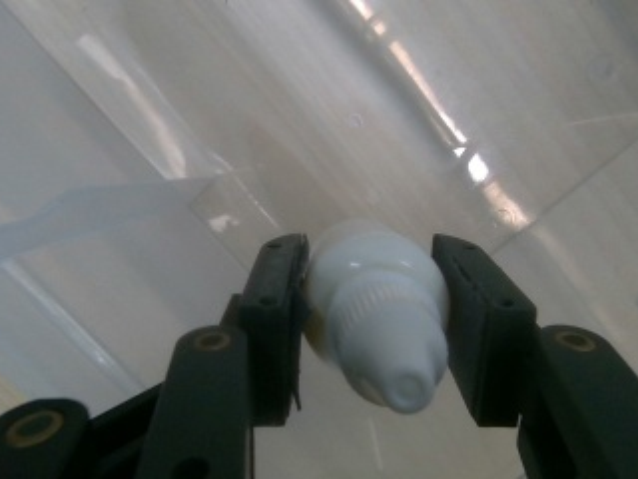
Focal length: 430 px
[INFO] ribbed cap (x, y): (x=377, y=310)
